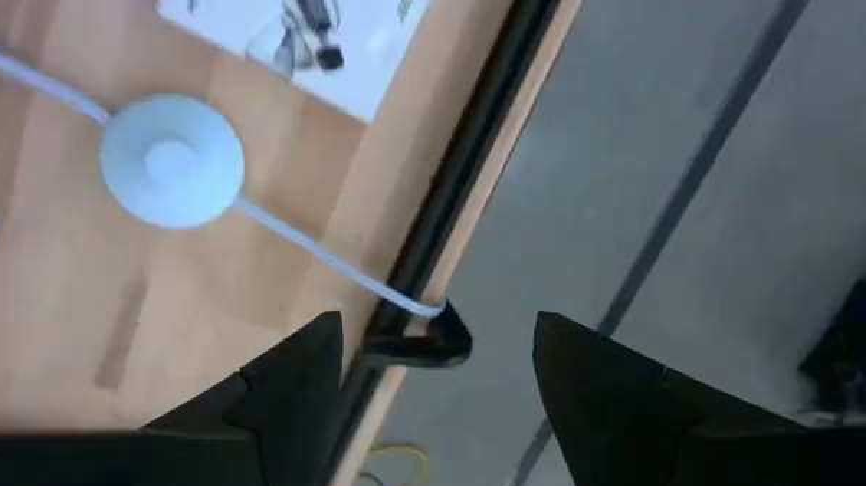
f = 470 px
The puck at column 170, row 160: offset from the fingertips, in the hand frame? (in inches) Left: 5.0 inches, up: 0.8 inches, forward: 5.4 inches.
